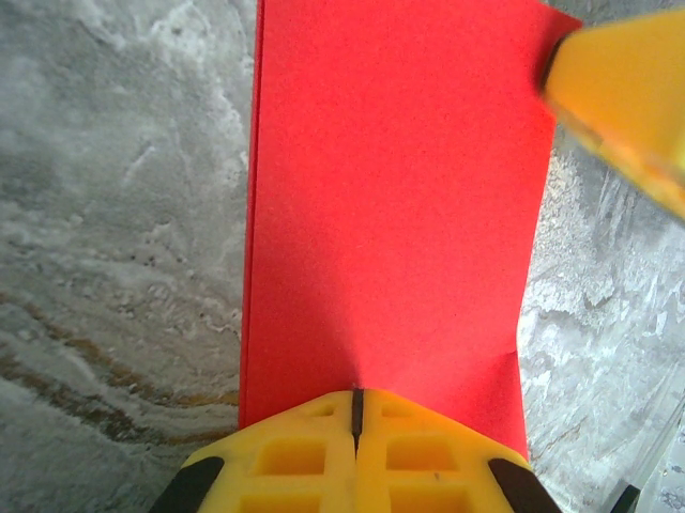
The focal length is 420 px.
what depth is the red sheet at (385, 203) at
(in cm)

~8.3 centimeters

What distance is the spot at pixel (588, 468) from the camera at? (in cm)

~27.3 centimeters

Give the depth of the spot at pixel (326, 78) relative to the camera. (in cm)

~6.7 centimeters

